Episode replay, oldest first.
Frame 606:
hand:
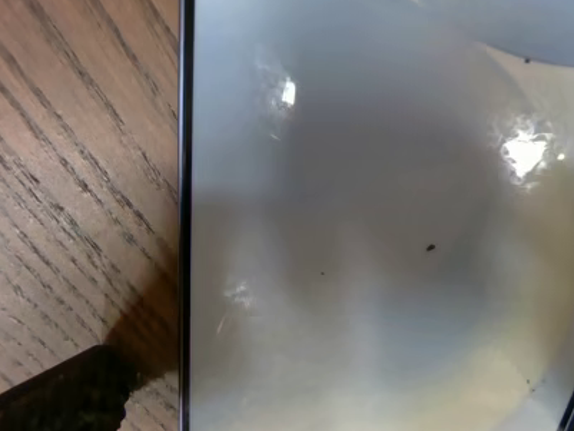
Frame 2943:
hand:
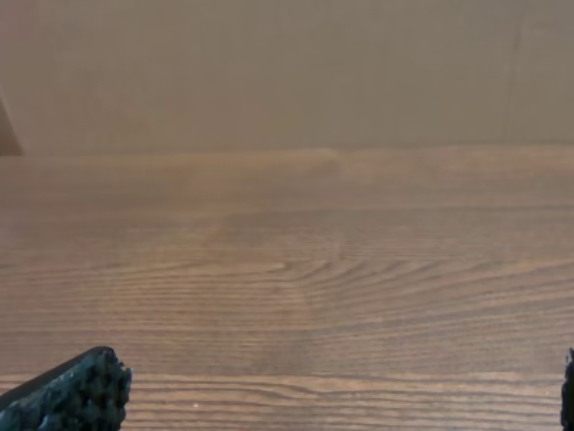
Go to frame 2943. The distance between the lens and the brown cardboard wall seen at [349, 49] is 56.0cm.
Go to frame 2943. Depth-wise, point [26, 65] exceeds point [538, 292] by 30.8cm.
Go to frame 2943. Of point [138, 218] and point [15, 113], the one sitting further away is point [15, 113].
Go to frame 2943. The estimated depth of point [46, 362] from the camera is 35.1cm.
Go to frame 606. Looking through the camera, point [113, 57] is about 8.1cm away.
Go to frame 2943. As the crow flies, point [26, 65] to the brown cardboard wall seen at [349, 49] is 42.0cm.
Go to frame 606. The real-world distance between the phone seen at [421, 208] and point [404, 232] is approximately 0.6cm.
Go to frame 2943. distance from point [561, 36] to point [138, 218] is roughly 52.7cm
